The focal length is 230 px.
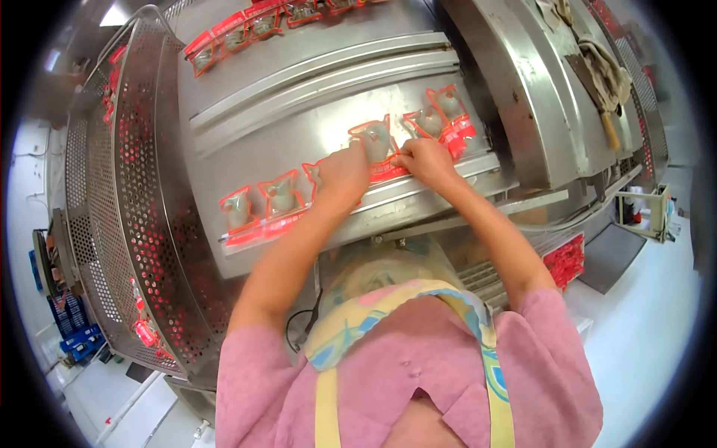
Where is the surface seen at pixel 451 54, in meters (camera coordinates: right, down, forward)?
(0.189, -0.339, 0.361)

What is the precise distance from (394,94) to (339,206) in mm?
268

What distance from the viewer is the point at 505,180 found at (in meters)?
0.427

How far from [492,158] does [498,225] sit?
0.588 feet

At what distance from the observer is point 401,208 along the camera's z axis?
44.3 cm

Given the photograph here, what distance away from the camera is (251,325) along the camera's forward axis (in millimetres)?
218

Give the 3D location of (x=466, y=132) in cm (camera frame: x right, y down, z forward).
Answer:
(19.3, -15.5, 36.5)

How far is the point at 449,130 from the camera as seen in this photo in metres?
0.351

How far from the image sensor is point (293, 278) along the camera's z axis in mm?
273

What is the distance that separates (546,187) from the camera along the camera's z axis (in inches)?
11.72

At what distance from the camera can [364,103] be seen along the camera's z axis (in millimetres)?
414

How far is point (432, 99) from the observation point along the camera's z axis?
391 mm

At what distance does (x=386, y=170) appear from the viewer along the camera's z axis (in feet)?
1.363

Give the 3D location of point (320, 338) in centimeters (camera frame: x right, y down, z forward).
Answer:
(-4.8, 14.7, 25.1)
